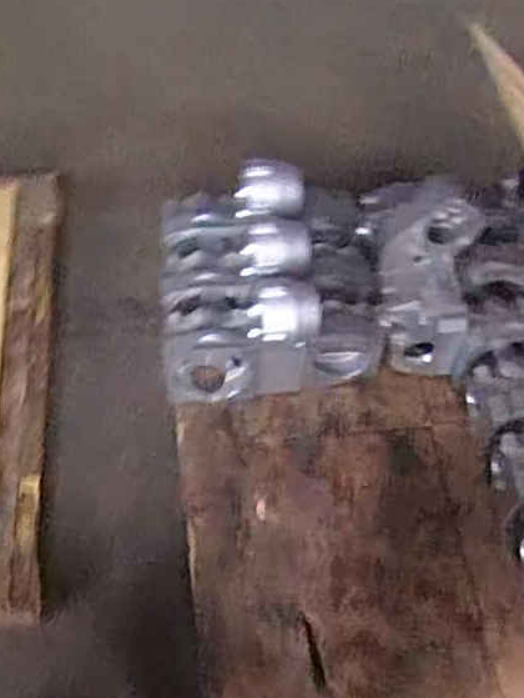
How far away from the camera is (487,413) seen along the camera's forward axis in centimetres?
131.0

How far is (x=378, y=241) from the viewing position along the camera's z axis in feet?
4.668

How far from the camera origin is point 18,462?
138.1 cm

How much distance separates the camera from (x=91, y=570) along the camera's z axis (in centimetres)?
137.5

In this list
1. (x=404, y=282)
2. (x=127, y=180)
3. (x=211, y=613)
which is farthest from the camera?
(x=127, y=180)

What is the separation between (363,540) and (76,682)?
23.10 inches

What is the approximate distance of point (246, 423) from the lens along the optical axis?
4.665 ft

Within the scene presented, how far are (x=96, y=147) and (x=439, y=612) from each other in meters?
1.127

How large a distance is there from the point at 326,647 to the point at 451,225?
757mm

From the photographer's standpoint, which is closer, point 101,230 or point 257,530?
point 257,530

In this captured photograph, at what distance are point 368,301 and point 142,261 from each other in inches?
21.29

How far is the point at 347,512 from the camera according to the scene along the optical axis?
4.398 feet

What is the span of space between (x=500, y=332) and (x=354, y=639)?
0.599 meters

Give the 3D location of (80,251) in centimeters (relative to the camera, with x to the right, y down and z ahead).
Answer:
(-40.0, -21.0, 161.7)

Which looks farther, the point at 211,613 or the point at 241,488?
the point at 241,488

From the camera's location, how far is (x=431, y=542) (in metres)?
1.280

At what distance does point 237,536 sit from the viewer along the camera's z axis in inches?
51.61

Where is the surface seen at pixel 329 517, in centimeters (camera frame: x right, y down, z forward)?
(12.8, 31.9, 133.5)

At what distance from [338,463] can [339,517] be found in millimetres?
106

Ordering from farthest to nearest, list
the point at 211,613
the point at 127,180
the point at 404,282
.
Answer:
the point at 127,180 > the point at 404,282 > the point at 211,613

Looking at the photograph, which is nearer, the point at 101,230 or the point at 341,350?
the point at 341,350

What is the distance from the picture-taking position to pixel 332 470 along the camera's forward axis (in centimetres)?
137.9

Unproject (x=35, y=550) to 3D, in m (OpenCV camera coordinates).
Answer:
(-0.434, 0.385, 1.344)
